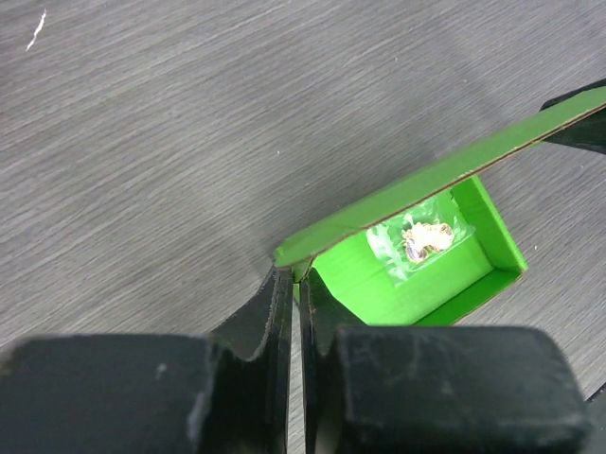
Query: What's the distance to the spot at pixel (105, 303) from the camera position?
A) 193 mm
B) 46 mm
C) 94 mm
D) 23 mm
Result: A
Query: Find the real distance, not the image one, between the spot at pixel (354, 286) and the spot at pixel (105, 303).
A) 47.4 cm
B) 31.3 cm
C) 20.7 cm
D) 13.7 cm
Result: D
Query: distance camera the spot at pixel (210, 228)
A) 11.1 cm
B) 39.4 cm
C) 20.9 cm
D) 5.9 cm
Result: C
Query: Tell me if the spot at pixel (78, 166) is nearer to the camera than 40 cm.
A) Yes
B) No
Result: A
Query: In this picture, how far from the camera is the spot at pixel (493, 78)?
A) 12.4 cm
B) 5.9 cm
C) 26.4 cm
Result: C
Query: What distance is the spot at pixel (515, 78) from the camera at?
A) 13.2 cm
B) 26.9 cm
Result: B
